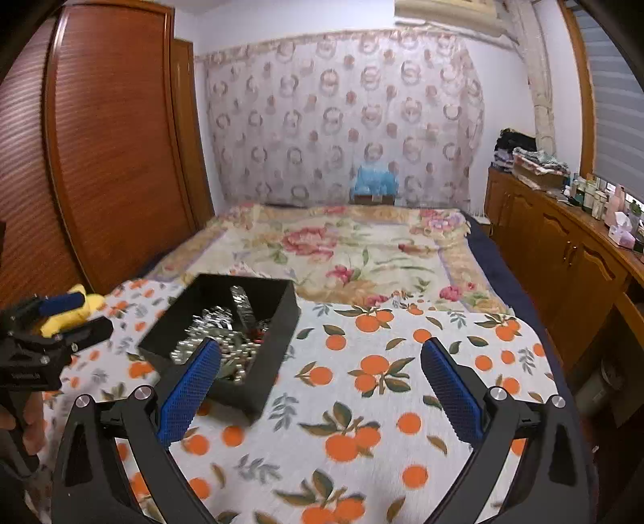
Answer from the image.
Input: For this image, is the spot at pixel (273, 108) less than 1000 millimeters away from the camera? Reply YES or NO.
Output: NO
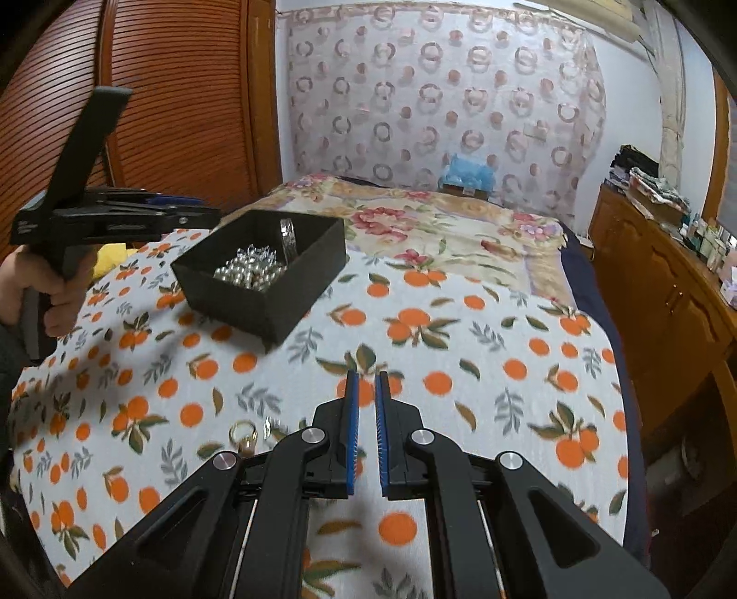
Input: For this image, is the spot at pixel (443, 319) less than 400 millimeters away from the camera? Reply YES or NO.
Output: YES
